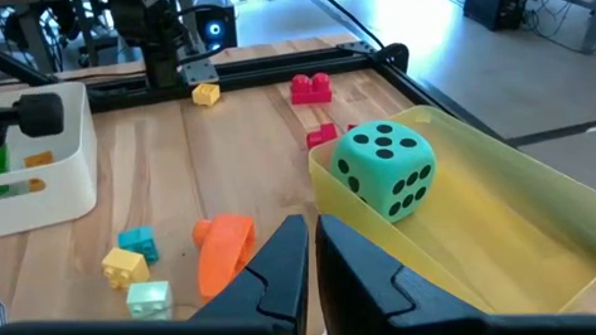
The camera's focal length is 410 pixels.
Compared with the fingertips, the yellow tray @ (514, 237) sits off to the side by 23 cm right.
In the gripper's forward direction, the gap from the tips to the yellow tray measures 27 cm.
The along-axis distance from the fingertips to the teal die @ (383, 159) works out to 27 cm.
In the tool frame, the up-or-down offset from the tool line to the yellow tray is 16 cm down.
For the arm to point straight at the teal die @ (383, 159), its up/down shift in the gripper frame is 7 cm down.
